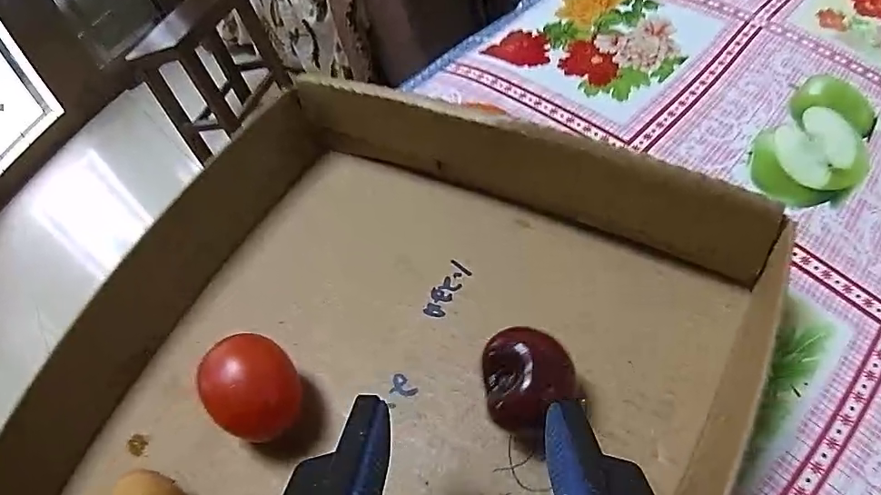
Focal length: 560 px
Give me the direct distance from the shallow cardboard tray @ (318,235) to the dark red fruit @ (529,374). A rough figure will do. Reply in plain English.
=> 12 centimetres
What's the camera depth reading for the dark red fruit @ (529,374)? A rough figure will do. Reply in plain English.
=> The depth is 14 centimetres.
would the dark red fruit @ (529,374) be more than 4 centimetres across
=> no
